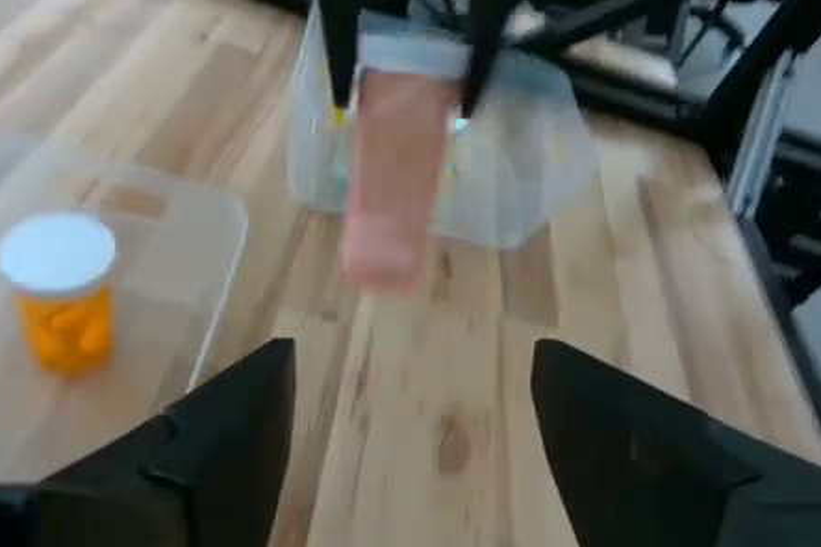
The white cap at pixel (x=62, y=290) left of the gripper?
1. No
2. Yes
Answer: 2
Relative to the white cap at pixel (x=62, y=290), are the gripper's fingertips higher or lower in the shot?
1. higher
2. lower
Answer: 2
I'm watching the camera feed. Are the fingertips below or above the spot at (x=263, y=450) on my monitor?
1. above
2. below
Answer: 1
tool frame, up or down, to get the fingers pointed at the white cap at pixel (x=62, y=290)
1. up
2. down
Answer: 2
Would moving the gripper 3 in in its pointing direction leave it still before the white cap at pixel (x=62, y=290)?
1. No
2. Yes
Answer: 2
